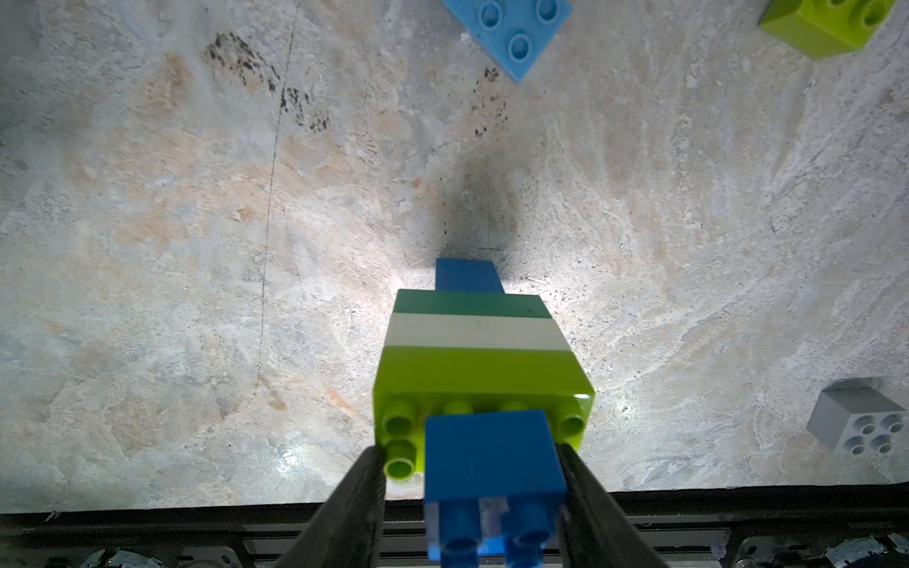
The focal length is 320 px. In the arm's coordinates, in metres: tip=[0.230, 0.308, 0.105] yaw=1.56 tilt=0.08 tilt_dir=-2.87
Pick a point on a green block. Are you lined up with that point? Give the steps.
Green block: at (478, 366)
Going straight down, the gripper lands at: (468, 302)
Gap right in the image ≈ 0.004 m
Gap up in the image ≈ 0.024 m (measured in the arm's xy plane; from this camera angle, the point appears below the landing spot)
Image right, in the arm's axes = (cos(yaw), sin(yaw)) = (cos(1.56), sin(1.56)) = (0.011, 1.000)
Image up, in the arm's axes = (-sin(yaw), cos(yaw)) = (-1.000, 0.011)
Move = gap right × image right + gap up × image up = 0.004 × (0.011, 1.000) + 0.024 × (-1.000, 0.011) = (-0.024, 0.004) m
Goal = tip + move = (0.230, 0.308) + (-0.024, 0.004) = (0.206, 0.312) m
Distance to move = √((-0.024)² + 0.004²) = 0.024 m
Lined up (within 0.02 m)? 0.024 ≥ 0.02, so no
